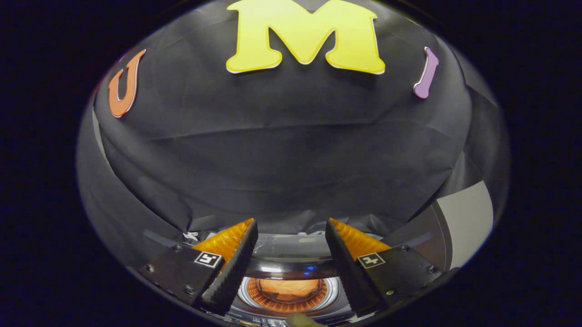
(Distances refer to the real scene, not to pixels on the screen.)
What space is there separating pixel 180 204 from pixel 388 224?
4.366ft

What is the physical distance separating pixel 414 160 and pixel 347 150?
408mm

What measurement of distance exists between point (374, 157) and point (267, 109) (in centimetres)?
42.3

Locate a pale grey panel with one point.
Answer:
(468,218)

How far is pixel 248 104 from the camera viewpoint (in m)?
0.31

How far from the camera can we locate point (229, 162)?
444 millimetres

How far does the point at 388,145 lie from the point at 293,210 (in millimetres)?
554

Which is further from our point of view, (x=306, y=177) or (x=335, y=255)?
(x=306, y=177)

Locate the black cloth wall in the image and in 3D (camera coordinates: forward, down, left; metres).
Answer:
[282, 158], at (0.456, -0.023, 0.039)

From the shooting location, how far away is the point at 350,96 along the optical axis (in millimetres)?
315

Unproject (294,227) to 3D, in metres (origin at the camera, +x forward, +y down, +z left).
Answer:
(0.839, 0.446, 0.002)

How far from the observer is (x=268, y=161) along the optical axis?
0.46 meters

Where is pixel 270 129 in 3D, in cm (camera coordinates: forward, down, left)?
(37.1, -10.8, 6.4)

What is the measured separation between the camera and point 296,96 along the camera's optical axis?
307 mm

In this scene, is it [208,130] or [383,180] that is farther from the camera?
[383,180]

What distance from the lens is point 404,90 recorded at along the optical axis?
0.29 meters

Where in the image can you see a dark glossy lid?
(291, 266)

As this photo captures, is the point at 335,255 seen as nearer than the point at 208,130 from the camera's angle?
Yes

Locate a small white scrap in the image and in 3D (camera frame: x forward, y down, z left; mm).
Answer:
(192,235), at (727, 586, 742)

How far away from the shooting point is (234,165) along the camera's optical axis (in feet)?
1.50

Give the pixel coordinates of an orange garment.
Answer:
[287, 290]

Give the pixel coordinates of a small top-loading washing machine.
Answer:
(289, 309)

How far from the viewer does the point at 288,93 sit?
29.9 cm
